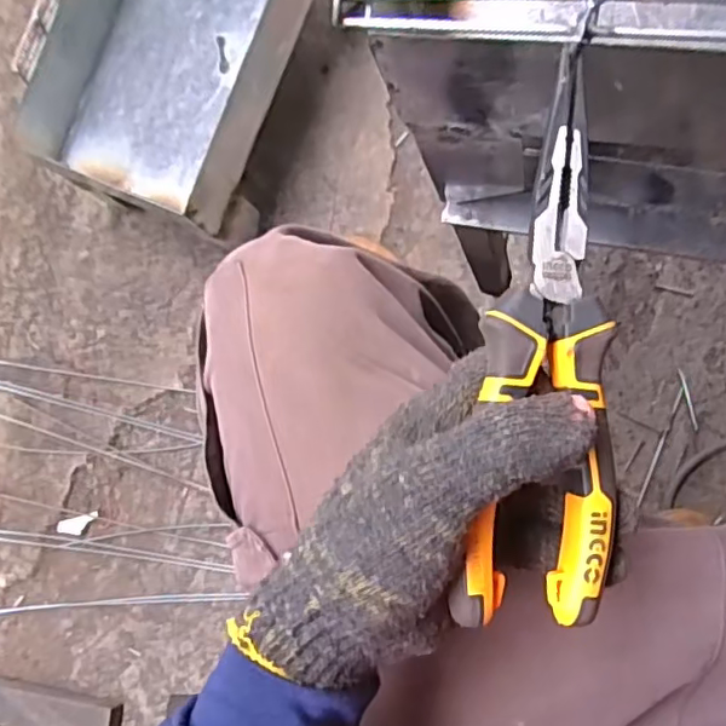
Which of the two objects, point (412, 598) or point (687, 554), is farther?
point (687, 554)

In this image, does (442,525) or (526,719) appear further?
(526,719)

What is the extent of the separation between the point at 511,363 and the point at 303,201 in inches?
27.44

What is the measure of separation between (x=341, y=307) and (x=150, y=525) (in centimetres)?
65.4

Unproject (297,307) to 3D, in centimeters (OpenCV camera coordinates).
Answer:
(-2.9, -2.3, 33.8)

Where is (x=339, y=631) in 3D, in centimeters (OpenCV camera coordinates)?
(-0.8, 9.4, 22.9)

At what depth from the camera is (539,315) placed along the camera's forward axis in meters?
0.241

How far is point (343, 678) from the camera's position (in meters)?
0.239

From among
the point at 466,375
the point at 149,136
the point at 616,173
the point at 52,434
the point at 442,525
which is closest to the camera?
the point at 442,525

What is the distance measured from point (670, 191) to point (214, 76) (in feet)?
1.948

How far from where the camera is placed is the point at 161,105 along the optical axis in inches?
33.70

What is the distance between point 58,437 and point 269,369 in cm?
70.9

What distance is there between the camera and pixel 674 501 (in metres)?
0.729

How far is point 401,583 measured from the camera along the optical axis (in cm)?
21.4

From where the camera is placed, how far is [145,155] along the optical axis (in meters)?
0.849

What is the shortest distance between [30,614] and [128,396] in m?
0.319

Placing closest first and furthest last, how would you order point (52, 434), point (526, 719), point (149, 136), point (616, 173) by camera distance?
point (526, 719)
point (616, 173)
point (149, 136)
point (52, 434)

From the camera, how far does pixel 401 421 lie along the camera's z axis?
253 millimetres

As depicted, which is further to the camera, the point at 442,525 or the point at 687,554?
the point at 687,554

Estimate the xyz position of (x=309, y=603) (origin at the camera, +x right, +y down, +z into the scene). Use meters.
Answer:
(-0.018, 0.084, 0.228)

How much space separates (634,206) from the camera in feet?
1.343

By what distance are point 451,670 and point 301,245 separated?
0.229m

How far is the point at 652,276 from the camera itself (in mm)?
775
